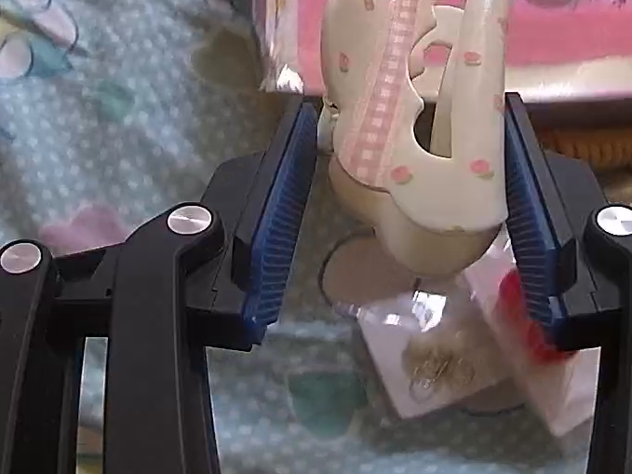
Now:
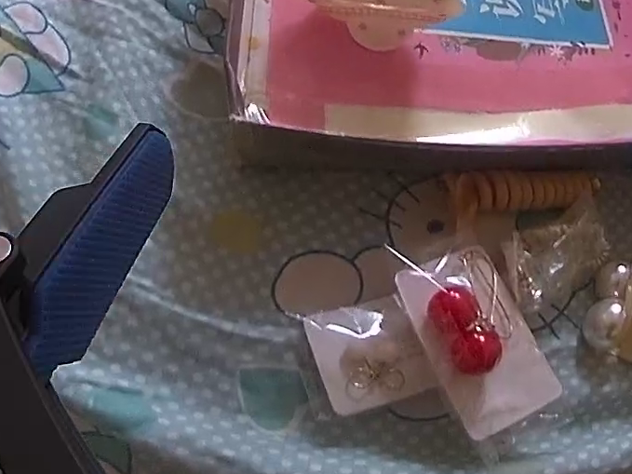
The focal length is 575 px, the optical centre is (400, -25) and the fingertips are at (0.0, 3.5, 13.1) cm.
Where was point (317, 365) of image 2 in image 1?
[376, 364]
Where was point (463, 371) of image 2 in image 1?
[543, 357]
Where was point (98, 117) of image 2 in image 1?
[111, 97]
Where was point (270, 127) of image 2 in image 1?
[305, 94]
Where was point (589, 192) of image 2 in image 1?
out of view
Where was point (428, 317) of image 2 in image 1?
[499, 299]
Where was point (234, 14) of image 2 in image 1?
out of view
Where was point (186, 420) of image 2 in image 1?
[232, 436]
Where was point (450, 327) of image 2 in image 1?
[524, 309]
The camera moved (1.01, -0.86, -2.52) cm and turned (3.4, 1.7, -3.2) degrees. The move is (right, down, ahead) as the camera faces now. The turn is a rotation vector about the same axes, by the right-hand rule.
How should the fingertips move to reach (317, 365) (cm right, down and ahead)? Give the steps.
Match in image 1: (376, 364)
Lens distortion: too large to triangulate
Estimated depth ≈ 16.1 cm
Right of the camera ≈ -2.8 cm
Down from the camera ≈ 13.2 cm
Offset = (right, down, depth) - fingertips = (-2.8, 13.2, 16.1) - (0.0, 3.5, 13.1) = (-2.8, 9.7, 3.0) cm
Between the fingers? no
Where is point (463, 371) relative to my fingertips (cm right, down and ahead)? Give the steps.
Match in image 1: (543, 357)
Lens distortion: too large to triangulate
Estimated depth ≈ 15.4 cm
Right of the camera ≈ 2.1 cm
Down from the camera ≈ 12.9 cm
Offset = (right, down, depth) - fingertips = (2.1, 12.9, 15.4) - (0.0, 3.5, 13.1) = (2.1, 9.4, 2.3) cm
Between the fingers? no
